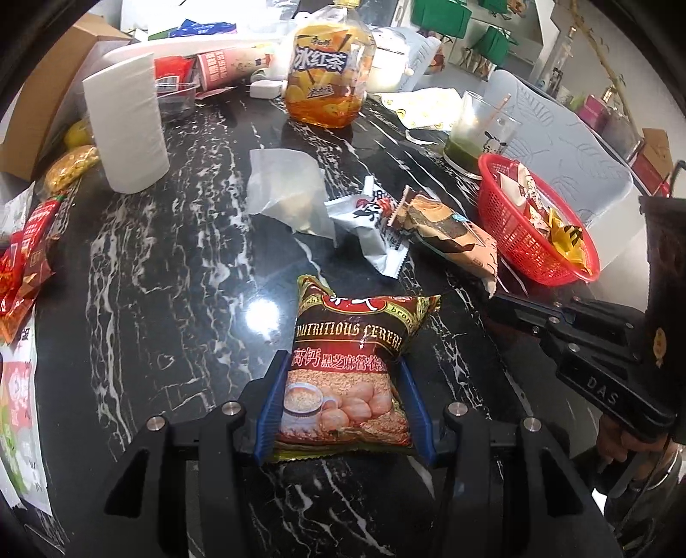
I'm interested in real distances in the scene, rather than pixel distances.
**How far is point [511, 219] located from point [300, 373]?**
0.198 m

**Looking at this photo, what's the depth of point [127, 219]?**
0.162 m

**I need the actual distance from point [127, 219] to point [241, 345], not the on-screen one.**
0.157 m

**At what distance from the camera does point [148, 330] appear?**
0.124 m

